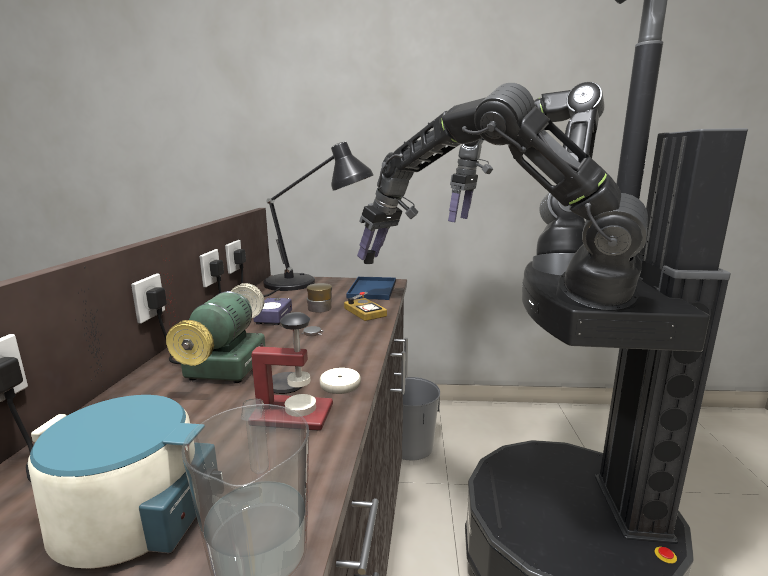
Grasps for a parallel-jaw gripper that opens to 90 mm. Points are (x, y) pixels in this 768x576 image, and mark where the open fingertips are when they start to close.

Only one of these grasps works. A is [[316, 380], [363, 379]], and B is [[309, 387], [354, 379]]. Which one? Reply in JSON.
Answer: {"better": "A", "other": "finger_hits_object"}

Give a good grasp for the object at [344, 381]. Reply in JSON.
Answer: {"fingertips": [[316, 384], [364, 382]]}

